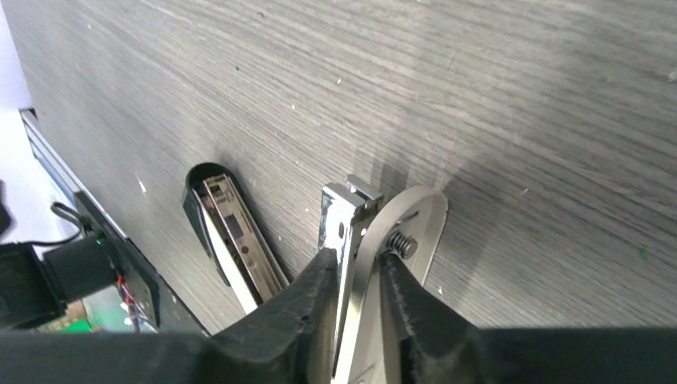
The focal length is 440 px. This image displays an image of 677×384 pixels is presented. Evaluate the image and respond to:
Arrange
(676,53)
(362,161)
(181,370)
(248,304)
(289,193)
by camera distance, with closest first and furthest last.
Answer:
(181,370)
(676,53)
(362,161)
(289,193)
(248,304)

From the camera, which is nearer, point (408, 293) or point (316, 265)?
point (408, 293)

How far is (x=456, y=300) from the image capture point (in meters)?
0.158

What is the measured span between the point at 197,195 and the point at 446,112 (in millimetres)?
154

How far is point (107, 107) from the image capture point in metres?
0.377

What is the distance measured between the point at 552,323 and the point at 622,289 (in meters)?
0.026

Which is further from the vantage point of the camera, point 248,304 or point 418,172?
point 248,304

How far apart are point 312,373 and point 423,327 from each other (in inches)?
1.26

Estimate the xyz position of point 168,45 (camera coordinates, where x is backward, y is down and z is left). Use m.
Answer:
(-0.259, -0.083, 0.097)

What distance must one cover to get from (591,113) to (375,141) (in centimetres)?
7.6

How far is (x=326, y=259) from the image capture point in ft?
0.436

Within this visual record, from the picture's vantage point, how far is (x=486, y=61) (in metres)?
0.121

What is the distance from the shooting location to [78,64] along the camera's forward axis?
0.394 m

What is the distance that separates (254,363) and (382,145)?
0.120 metres

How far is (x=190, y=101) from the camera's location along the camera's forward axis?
0.263 m

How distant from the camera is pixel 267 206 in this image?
23.7 cm

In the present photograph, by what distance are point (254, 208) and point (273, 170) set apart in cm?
3.8

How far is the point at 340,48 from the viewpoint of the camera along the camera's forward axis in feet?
0.527

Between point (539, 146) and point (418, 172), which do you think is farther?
point (418, 172)

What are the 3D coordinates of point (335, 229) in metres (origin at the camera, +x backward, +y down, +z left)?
(-0.151, 0.013, 0.001)

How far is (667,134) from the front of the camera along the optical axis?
3.71 inches

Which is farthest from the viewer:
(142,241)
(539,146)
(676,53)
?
(142,241)

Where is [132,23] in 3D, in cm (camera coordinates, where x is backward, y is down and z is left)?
(-28.3, -10.5, 12.8)
